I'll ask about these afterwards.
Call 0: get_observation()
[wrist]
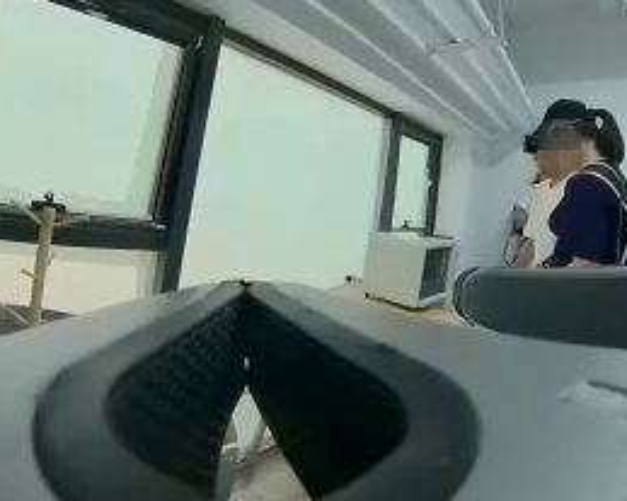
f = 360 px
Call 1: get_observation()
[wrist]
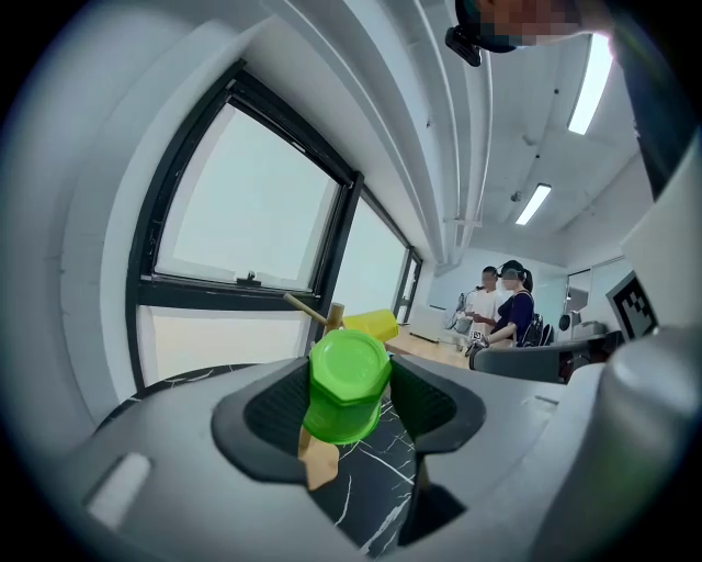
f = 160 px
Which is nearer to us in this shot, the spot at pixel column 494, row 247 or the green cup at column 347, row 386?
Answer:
the green cup at column 347, row 386
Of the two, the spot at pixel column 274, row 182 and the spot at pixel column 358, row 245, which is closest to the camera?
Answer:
the spot at pixel column 274, row 182
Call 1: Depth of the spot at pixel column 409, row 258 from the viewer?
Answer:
2.50 meters
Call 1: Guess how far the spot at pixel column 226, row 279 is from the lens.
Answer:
0.61 meters
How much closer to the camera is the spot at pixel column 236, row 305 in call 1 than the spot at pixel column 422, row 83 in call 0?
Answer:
1.61 meters
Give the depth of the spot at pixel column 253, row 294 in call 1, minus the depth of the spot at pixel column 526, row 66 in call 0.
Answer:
-2.80 meters
